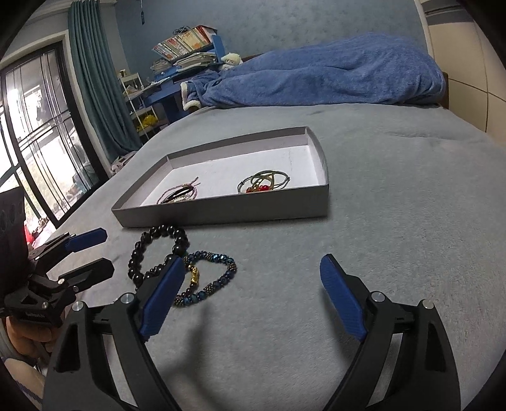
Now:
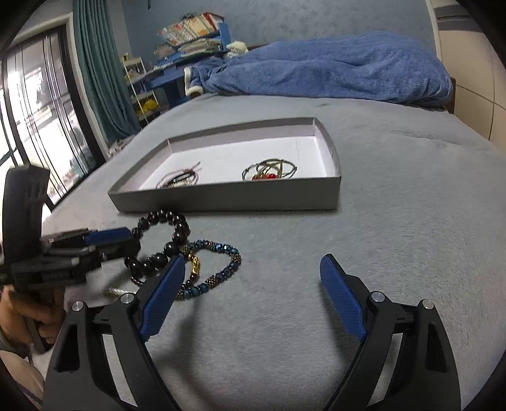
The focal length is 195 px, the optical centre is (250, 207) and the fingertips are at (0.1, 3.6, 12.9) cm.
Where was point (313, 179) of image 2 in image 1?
[303, 189]
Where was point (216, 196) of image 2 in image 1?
[213, 209]
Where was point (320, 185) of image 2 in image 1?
[310, 194]
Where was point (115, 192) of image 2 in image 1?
[119, 209]
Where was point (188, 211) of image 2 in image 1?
[188, 225]
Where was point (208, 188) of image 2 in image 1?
[206, 202]
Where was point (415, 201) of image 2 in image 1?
[408, 202]
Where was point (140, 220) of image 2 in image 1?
[142, 234]
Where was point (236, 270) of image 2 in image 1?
[232, 278]
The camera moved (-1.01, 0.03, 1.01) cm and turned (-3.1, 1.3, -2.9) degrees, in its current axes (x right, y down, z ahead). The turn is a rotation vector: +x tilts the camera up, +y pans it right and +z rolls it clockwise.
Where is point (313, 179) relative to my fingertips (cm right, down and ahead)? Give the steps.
In image 1: (303, 189)
Lens distortion: too large to triangulate
Depth ≈ 15.6 cm
Right of the camera ≈ 5.3 cm
Down from the camera ≈ -2.3 cm
Offset = (right, down, depth) - fingertips = (5.3, -2.3, 15.6) - (0.1, 3.6, 12.9) = (5.2, -5.9, 2.7) cm
Would the fingertips close on that exact spot? no
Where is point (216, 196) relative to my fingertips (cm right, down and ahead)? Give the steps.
In image 1: (213, 209)
Lens distortion: small
Corrected for the turn = (213, 209) rotated by (3.1, -1.3, 2.9) degrees = (209, 196)
Disparity in x = 209 - 216 = -7 px, too small to triangulate
Depth ≈ 18.7 cm
Right of the camera = (x - centre x) * depth / focal length = (216 - 250) * 18.7 / 195 = -3.3 cm
Down from the camera = (y - centre y) * depth / focal length = (196 - 207) * 18.7 / 195 = -1.1 cm
Offset = (right, down, depth) - fingertips = (-3.3, -1.1, 18.7) - (0.1, 3.6, 12.9) = (-3.4, -4.7, 5.8) cm
Would the fingertips close on that exact spot? no
